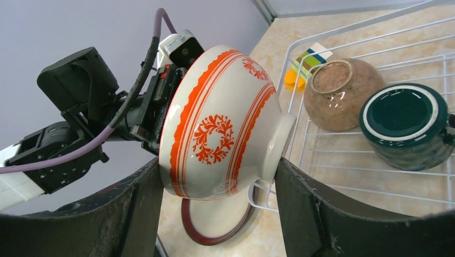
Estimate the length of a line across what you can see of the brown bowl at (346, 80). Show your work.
True size ≈ 12.1 cm
Edges: (318, 126), (361, 60)
Size in pixels = √((361 − 318)² + (126 − 60)²) = 79 px
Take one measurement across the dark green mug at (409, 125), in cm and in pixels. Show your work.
True size ≈ 11.2 cm
Edges: (385, 88), (435, 166)
Size in pixels = √((435 − 385)² + (166 − 88)²) = 93 px
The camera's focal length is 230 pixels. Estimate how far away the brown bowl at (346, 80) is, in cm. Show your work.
Distance = focal length × true size / size in pixels = 230 × 12.1 / 79 = 35.2 cm
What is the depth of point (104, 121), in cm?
27.8
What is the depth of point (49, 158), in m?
0.254
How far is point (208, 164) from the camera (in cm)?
12.5
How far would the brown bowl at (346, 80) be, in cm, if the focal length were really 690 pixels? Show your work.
Distance = focal length × true size / size in pixels = 690 × 12.1 / 79 = 105.7 cm
